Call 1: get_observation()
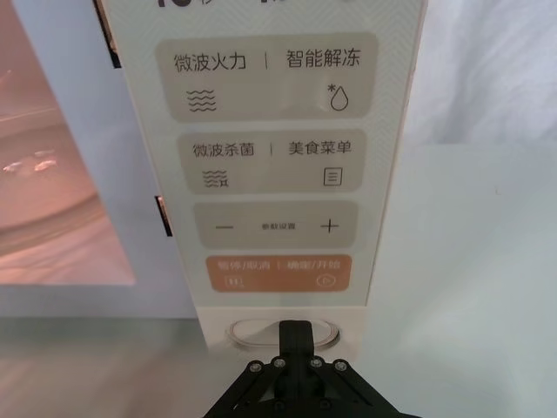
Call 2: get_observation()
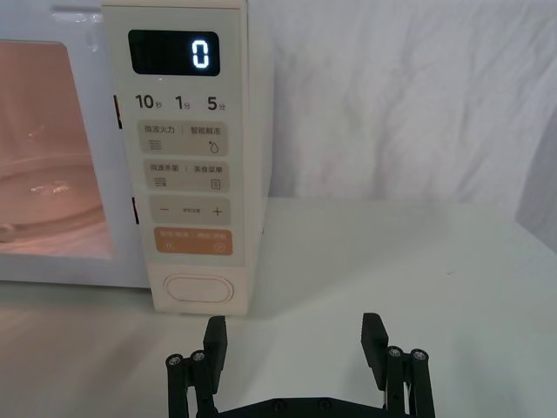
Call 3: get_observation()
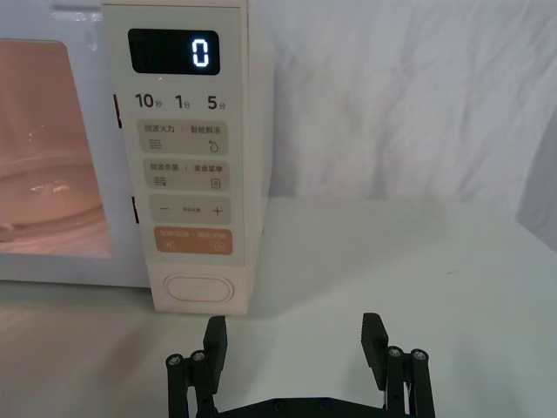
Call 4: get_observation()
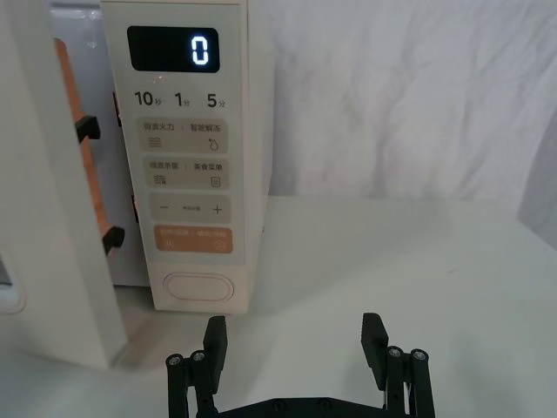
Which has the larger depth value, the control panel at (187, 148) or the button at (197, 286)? the button
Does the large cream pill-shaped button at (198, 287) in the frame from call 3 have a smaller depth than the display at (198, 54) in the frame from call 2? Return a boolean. false
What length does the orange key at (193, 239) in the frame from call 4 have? 59 mm
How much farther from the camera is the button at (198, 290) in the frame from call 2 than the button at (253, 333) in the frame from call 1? 110 mm
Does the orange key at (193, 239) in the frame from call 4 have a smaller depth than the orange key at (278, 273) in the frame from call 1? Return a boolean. false
